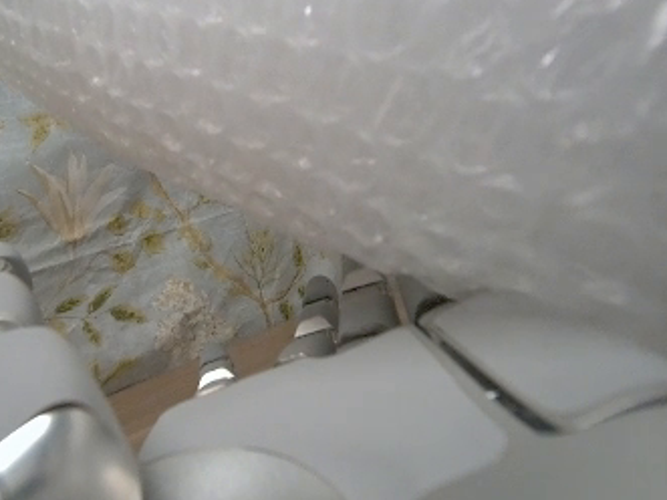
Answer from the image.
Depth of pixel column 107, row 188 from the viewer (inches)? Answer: 20.3 in.
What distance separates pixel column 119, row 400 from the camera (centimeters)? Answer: 47.9 cm.
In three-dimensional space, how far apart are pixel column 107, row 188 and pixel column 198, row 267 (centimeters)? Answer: 15.8 cm.
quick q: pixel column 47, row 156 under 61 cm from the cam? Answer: Yep.
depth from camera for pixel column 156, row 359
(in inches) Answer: 21.3 in.
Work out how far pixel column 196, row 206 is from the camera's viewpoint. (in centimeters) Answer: 61.1 cm.
